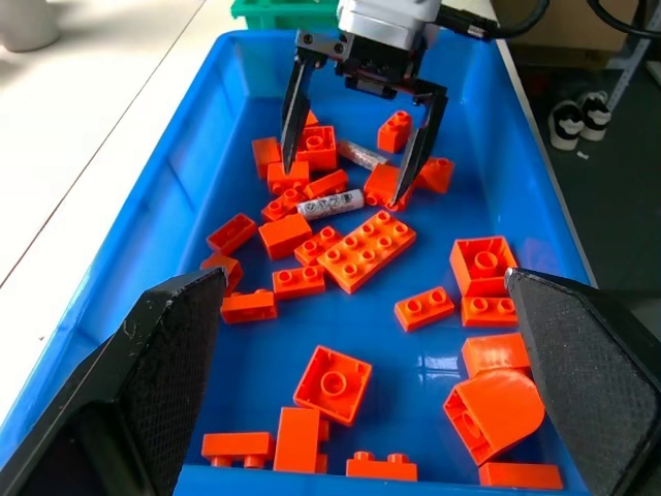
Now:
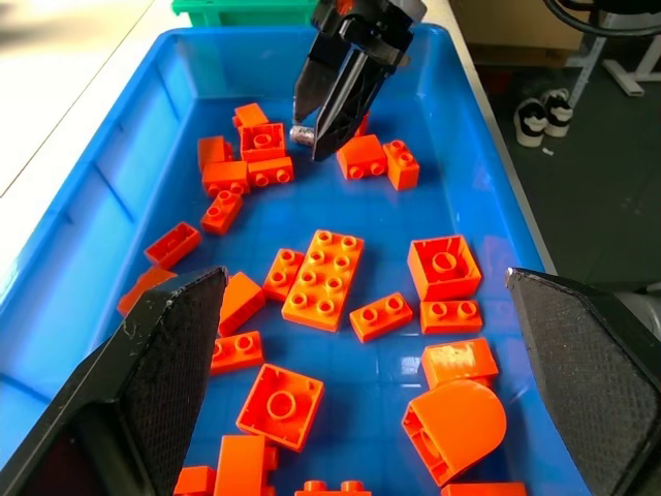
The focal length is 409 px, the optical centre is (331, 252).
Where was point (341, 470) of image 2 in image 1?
[387, 445]
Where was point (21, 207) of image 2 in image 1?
[91, 194]
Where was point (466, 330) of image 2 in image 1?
[505, 324]
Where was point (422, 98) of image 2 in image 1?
[465, 103]
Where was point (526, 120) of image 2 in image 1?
[561, 122]
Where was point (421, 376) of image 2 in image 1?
[461, 366]
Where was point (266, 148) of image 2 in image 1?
[318, 149]
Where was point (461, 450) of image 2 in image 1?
[501, 431]
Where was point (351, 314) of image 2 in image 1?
[397, 305]
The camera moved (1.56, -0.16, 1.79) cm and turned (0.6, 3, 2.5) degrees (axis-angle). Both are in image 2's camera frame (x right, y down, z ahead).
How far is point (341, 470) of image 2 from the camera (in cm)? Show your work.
Same point in image 1: (387, 445)
Lens distortion: small
Without the rotation = (387, 445) rotated by (-0.6, -3, -2.5) degrees = (374, 447)
Shift in x = 374 - 341 = 33 px
Pixels from centre = 374 - 331 = 43 px
Depth = (focal length * move right - pixels from centre * move ahead) / shift = (409 * 1.56 - 43 * 1.79) / 33 = (638.04 - 76.97) / 33 = 561.07 / 33 = 17.0 cm
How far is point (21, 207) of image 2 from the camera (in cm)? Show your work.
Same point in image 1: (91, 194)
Lens distortion: too large to triangulate
Estimated depth ~ 27.5 cm
